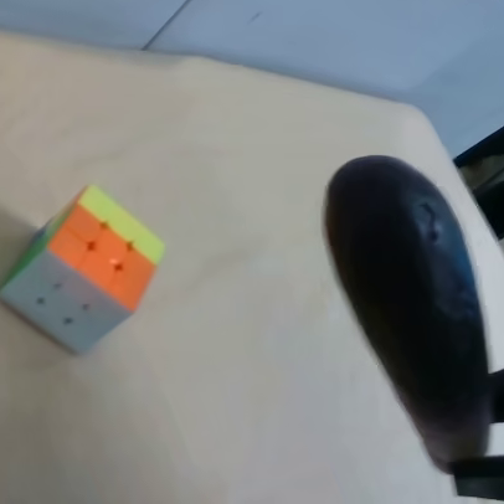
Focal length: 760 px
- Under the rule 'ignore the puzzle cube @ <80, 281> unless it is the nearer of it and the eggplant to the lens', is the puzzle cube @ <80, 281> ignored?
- Yes
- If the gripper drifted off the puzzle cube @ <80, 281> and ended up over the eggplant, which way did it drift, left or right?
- Right
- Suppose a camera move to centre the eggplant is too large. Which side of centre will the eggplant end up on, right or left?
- Left
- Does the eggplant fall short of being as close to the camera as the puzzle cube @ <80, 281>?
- No
